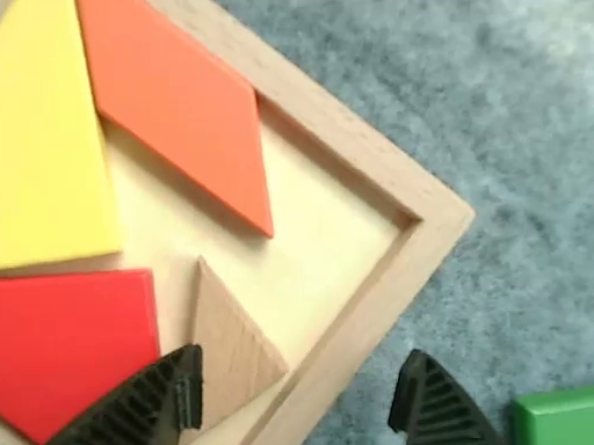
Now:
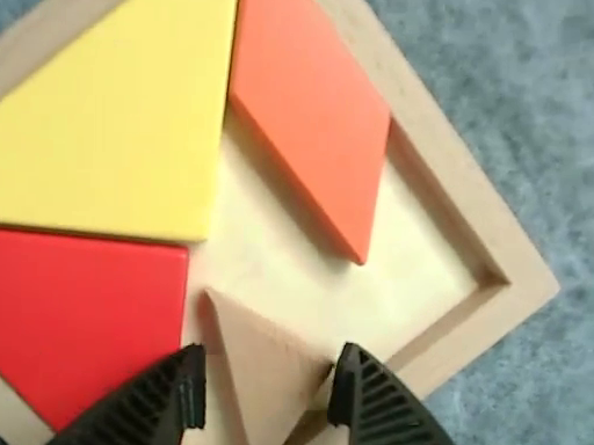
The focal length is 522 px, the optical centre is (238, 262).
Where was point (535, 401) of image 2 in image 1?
[492, 331]
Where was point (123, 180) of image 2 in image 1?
[24, 215]
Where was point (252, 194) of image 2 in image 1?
[154, 198]
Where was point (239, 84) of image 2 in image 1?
[104, 100]
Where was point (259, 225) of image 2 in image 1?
[168, 225]
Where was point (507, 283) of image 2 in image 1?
[420, 220]
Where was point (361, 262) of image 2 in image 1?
[270, 236]
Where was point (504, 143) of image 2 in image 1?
[383, 86]
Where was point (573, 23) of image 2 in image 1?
out of view
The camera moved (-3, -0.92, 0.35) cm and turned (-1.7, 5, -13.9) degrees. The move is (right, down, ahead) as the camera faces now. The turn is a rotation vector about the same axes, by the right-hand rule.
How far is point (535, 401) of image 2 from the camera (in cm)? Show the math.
In image 1: (492, 331)
Lens distortion: small
Corrected for the turn = (492, 331) rotated by (1.7, -5, 13.9) degrees = (416, 364)
Parallax in x = 416 - 535 = -119 px
Pixels from centre = 416 - 238 = 178 px
Depth = (focal length × move right - pixels from centre × move ahead) / parallax = (522 × (-3) - 178 × 0.35) / (-119) = (-1566 - 62.3) / (-119) = -1628.3 / (-119) = 13.7 cm
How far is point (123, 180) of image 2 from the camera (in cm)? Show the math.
In image 1: (24, 215)
Lens distortion: small
Corrected for the turn = (24, 215) rotated by (1.7, -5, 13.9) degrees = (-11, 139)
Parallax in x = -11 - 123 = -134 px
Pixels from centre = -11 - 238 = -249 px
Depth = (focal length × move right - pixels from centre × move ahead) / parallax = (522 × (-3) - (-249) × 0.35) / (-134) = (-1566 - (-87.15)) / (-134) = -1478.85 / (-134) = 11.0 cm
